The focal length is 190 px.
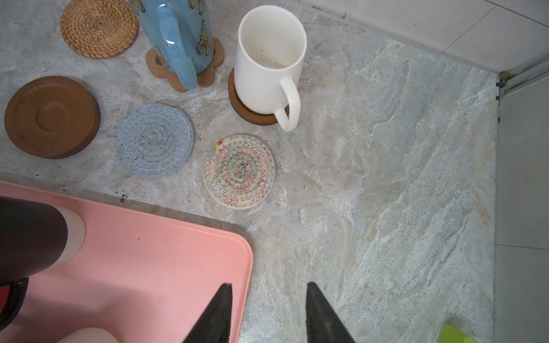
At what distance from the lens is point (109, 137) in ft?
0.92

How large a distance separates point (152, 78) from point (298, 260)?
0.34 metres

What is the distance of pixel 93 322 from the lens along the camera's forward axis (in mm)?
242

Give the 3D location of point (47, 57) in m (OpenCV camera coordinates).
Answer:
(-0.320, -0.178, 0.287)

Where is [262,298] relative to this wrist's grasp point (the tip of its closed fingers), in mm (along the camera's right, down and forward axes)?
(-1, 99, 177)

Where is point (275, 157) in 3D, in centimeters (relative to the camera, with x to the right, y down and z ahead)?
(1.7, -3.9, 30.4)

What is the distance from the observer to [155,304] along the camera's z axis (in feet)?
0.83

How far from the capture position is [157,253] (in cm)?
26.1

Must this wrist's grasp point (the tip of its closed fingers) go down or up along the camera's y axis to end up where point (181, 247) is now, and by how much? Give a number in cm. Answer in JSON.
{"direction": "down", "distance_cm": 3.0}

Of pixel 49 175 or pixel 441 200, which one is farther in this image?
pixel 441 200

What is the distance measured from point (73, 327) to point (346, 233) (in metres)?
0.38

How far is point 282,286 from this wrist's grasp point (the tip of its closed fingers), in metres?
0.20

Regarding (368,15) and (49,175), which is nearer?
(49,175)

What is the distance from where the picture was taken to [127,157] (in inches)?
10.69

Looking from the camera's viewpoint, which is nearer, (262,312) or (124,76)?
(262,312)

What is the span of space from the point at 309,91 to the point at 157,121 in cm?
24.6

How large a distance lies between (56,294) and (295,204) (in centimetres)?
33.0

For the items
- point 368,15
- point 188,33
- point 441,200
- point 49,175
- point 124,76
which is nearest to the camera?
point 188,33

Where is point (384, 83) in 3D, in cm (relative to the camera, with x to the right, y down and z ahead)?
(21.7, -17.0, 34.8)

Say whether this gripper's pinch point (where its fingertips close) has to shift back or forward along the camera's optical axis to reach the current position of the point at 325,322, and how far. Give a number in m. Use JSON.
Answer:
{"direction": "back", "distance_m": 0.027}

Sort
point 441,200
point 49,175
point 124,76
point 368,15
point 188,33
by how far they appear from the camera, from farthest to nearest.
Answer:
1. point 368,15
2. point 441,200
3. point 124,76
4. point 49,175
5. point 188,33

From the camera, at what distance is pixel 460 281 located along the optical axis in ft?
1.01

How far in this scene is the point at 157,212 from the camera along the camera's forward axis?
0.27m

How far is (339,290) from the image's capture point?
0.934ft

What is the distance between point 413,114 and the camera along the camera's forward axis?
0.35 metres

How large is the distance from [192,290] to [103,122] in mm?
258

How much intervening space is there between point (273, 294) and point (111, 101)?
0.35m
